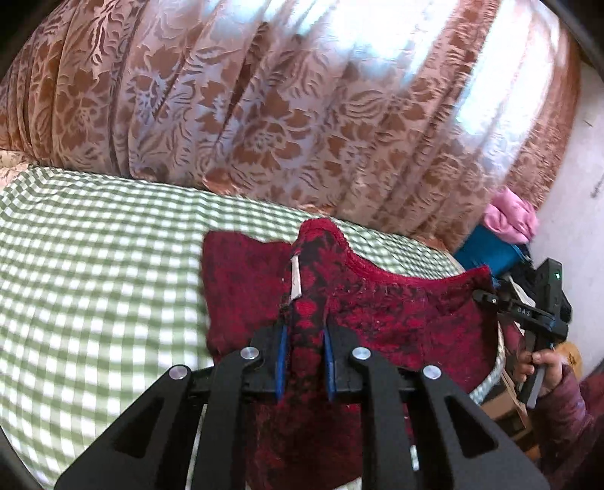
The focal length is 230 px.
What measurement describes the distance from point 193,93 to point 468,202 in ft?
2.978

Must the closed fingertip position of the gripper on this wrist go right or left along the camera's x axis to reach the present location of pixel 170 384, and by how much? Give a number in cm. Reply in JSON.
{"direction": "left", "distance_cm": 4.1}

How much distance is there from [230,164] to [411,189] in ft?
1.745

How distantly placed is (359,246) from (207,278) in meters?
0.417

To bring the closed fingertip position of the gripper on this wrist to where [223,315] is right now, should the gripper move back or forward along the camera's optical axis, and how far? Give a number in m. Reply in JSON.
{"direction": "forward", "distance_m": 0.085}

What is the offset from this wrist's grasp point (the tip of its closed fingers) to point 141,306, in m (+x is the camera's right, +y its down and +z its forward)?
(-0.184, 0.028, 0.086)

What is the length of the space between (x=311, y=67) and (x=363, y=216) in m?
0.408

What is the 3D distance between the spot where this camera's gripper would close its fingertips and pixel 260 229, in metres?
0.330

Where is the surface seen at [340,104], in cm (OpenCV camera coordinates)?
(8.7, -33.2, 44.2)

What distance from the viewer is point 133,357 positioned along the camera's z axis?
170 mm

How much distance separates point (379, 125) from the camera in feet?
1.596

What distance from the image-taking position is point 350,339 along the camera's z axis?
3.41 inches

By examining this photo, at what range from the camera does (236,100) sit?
0.360 metres

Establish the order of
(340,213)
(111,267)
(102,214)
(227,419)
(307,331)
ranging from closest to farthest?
(227,419) < (307,331) < (111,267) < (102,214) < (340,213)

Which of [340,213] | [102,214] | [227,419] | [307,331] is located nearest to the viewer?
[227,419]

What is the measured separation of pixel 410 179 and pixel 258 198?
0.402 metres

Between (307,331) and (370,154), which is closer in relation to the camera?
(307,331)

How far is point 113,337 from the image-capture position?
0.172 m

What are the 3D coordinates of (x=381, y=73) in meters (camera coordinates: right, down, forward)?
(0.171, -0.382, 0.364)

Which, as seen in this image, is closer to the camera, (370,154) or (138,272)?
(138,272)

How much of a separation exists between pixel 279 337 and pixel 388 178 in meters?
0.534

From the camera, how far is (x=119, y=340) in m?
0.174

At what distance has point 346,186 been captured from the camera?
586 millimetres

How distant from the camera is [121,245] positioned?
0.855 feet

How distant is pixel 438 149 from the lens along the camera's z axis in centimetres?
54.4

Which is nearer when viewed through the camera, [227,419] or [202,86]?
[227,419]

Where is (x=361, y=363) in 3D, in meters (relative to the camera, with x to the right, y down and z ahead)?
(0.020, 0.037, 0.070)
